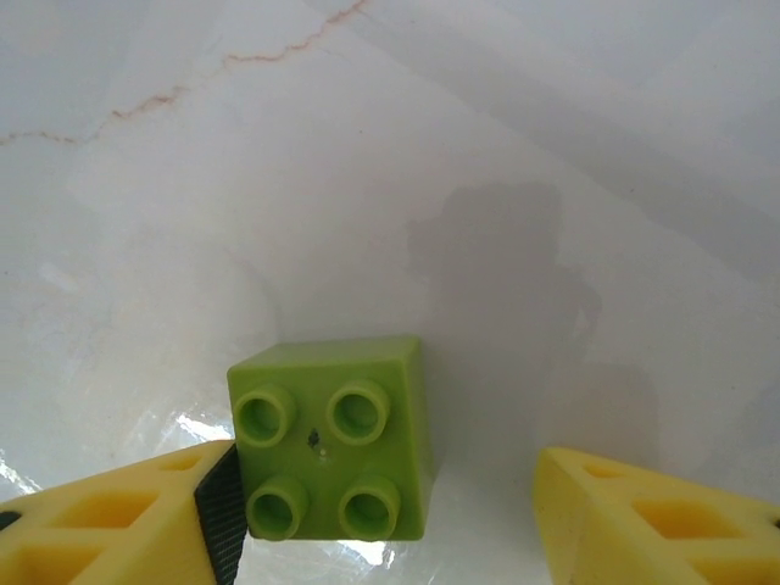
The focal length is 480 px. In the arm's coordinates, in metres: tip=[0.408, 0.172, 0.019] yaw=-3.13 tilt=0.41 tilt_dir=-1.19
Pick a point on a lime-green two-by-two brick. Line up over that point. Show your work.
Lime-green two-by-two brick: at (335, 451)
Going straight down, the gripper lands at: (394, 463)
Offset right in the image ≈ -0.007 m
Offset up in the image ≈ 0.008 m
Image right, in the arm's axes = (cos(yaw), sin(yaw)) = (cos(-3.13), sin(-3.13)) = (-1.000, -0.012)
Image up, in the arm's axes = (-sin(yaw), cos(yaw)) = (0.012, -1.000)
Move = offset right × image right + offset up × image up = -0.007 × (-1.000, -0.012) + 0.008 × (0.012, -1.000) = (0.007, -0.008) m
New position = tip + move = (0.408, 0.172) + (0.007, -0.008) = (0.415, 0.164) m
Length of the move = √(0.007² + (-0.008)²) = 0.011 m
Lined up to begin with (within 0.02 m)? 0.011 < 0.02, so yes
